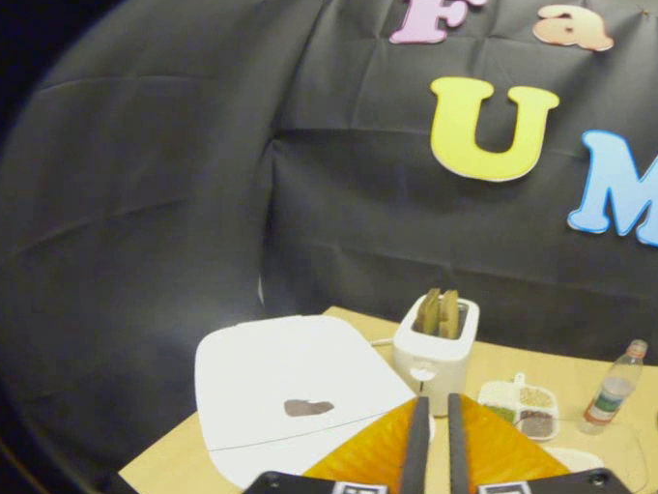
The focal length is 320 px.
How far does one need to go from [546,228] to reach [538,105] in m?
0.40

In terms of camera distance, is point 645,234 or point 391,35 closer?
point 645,234

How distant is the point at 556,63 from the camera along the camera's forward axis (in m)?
0.55

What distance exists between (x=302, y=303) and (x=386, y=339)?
42.2 centimetres

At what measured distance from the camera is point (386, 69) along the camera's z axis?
80.9 cm

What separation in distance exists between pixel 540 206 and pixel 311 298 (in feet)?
2.70

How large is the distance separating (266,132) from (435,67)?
0.58 m

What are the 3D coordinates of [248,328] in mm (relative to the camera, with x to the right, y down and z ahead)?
(-142, 146, 491)

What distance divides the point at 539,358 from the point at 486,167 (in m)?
0.61

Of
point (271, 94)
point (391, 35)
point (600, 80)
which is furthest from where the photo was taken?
point (271, 94)

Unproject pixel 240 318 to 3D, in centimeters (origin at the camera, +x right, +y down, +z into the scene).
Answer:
(-33.9, 27.9, 107.4)

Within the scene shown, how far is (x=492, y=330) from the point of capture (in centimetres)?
80.2

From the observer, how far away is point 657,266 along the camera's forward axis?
0.47m

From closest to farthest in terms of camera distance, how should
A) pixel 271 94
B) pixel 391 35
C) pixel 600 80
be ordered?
pixel 600 80 → pixel 391 35 → pixel 271 94

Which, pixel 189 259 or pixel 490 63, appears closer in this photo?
pixel 490 63

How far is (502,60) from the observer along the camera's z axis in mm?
630

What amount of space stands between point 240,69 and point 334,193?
1.911 ft

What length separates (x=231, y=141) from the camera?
89.5 centimetres

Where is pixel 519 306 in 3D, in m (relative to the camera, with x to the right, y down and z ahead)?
(0.537, 0.198, 0.745)

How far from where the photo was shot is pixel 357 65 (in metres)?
0.85

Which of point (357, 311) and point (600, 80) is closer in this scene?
point (600, 80)

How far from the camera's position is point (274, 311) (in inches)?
47.52

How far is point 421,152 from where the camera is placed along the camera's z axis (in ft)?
2.65
